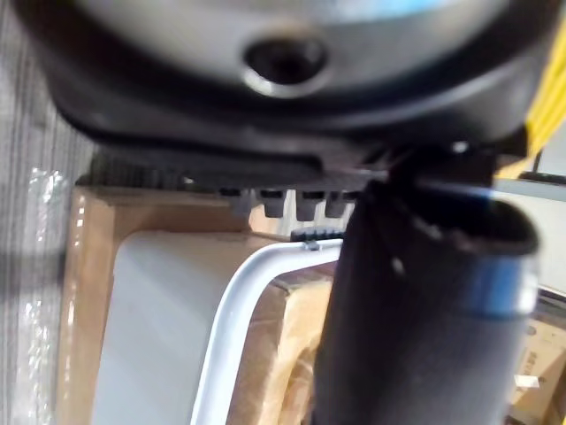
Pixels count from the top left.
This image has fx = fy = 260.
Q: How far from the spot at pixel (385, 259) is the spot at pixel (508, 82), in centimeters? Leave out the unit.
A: 3.9
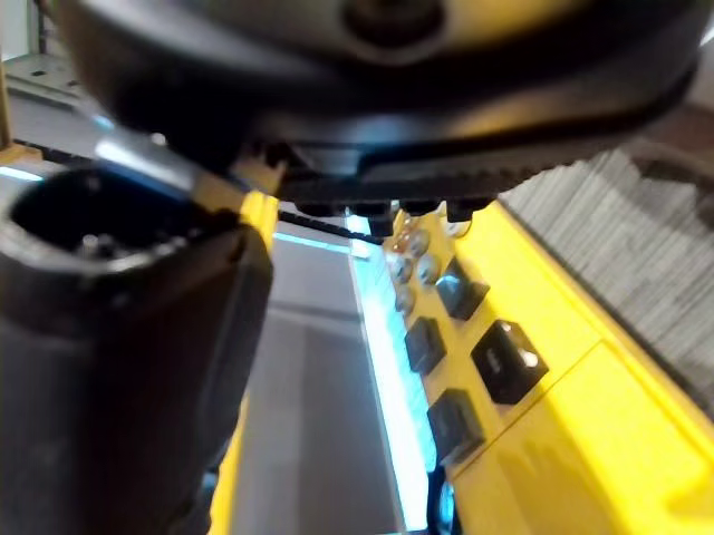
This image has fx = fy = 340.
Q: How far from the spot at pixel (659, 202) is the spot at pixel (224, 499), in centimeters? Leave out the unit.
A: 85.7
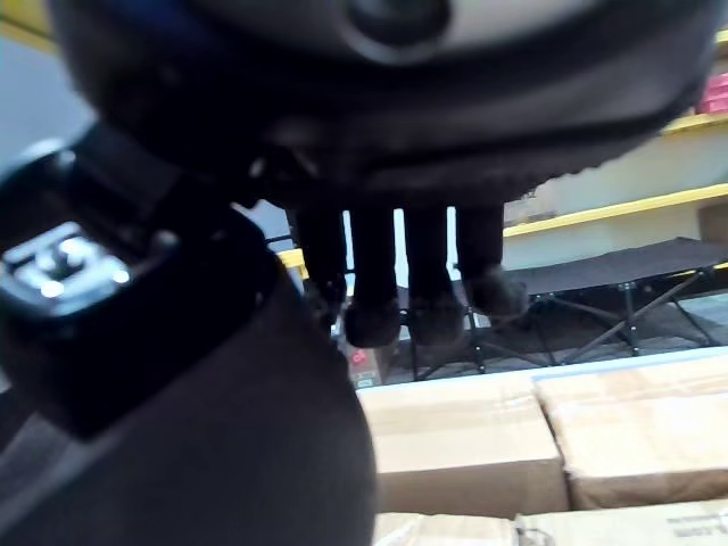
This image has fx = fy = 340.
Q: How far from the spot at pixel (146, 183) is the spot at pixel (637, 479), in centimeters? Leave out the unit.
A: 32.8
